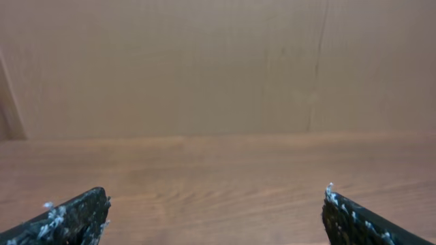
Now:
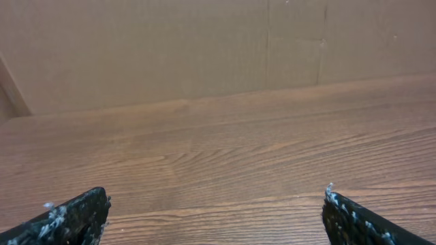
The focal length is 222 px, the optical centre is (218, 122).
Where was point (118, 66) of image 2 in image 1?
[121, 100]
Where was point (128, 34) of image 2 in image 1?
[134, 72]
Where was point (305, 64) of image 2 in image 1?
[297, 112]
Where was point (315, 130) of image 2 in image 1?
[304, 178]
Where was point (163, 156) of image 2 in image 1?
[156, 194]
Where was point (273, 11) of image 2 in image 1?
[269, 64]
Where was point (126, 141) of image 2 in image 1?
[120, 175]
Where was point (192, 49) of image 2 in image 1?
[193, 90]
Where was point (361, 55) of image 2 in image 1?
[348, 108]
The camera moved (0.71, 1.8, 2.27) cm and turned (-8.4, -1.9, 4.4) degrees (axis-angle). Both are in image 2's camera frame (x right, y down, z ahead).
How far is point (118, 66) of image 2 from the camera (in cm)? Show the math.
Match in image 1: (121, 100)
Lens distortion: small
Without the rotation = (121, 100) rotated by (8.4, 1.9, -4.4) degrees = (125, 74)
Disparity in y = 74 − 66 = 8 px, too small to triangulate
Depth by eye ≈ 57.5 cm
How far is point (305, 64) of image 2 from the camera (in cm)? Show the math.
Match in image 1: (297, 112)
Lens distortion: small
Without the rotation = (297, 112) rotated by (8.4, 1.9, -4.4) degrees = (305, 72)
Disparity in y = 72 − 64 = 8 px, too small to triangulate
Depth by eye ≈ 60.2 cm
